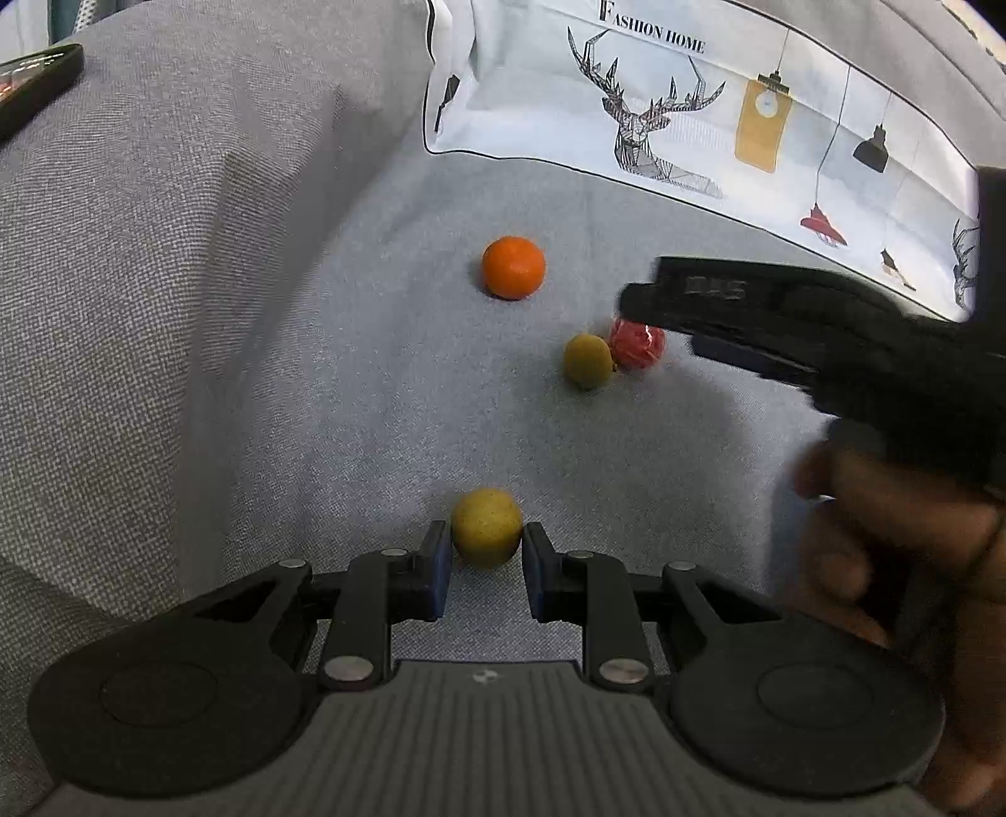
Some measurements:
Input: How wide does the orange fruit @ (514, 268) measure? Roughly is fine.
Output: My estimate is 4cm.
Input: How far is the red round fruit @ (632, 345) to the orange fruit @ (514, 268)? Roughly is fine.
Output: Looks like 8cm.
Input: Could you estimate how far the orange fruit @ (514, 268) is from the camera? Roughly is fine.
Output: It's about 25cm away.
